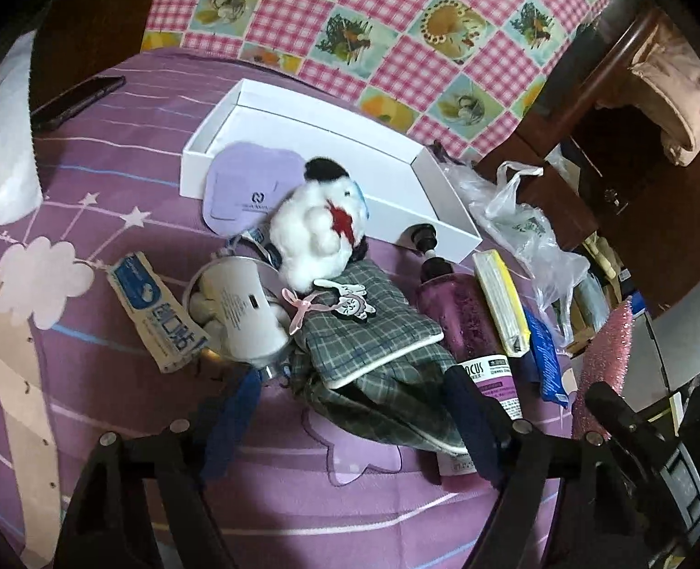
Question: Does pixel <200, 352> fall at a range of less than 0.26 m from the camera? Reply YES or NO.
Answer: YES

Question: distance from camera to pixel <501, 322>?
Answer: I'd say 14.7 cm.

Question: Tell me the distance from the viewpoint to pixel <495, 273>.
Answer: 15.6 cm.

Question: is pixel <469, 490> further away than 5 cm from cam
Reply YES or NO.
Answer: YES

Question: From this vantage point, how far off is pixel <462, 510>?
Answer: Depth: 12.7 cm.

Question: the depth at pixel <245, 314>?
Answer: About 12.6 cm.

